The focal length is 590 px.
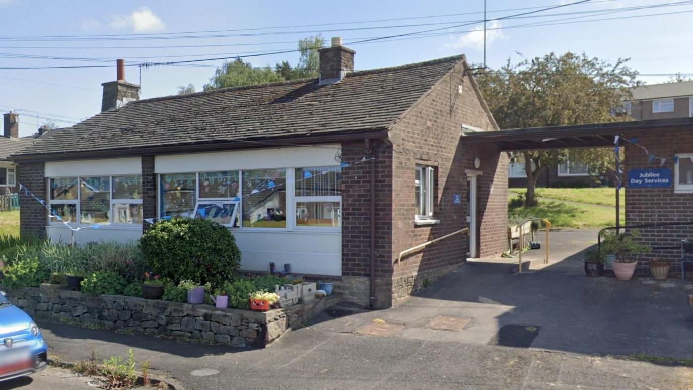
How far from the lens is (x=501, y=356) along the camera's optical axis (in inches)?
309

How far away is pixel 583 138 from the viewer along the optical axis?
13172mm

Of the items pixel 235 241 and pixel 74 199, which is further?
pixel 74 199

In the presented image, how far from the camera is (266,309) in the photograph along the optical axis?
925 cm

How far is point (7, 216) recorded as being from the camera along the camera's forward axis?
2727 cm

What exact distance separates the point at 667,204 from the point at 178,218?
946 cm

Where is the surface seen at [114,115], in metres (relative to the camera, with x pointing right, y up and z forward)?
(-7.15, 2.46, 18.05)

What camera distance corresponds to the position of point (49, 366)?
853cm

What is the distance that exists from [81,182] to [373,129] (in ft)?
29.6

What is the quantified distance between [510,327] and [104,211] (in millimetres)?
10756

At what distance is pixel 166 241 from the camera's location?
1044 cm

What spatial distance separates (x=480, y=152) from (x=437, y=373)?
8.36 m

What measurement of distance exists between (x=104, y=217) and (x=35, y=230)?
261 centimetres

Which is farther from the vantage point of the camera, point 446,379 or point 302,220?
point 302,220

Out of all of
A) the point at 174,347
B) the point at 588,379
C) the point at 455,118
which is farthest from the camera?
the point at 455,118

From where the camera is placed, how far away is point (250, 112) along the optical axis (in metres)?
14.1

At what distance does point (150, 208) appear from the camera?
549 inches

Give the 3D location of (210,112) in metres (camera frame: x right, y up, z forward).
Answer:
(-3.51, 2.13, 15.15)

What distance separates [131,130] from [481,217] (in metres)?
9.49

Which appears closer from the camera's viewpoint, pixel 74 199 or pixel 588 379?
pixel 588 379

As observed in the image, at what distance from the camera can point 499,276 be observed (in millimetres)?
12281

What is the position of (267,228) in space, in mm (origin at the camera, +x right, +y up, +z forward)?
(-1646, -699, 12219)

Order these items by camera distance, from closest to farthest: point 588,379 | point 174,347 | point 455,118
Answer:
point 588,379, point 174,347, point 455,118
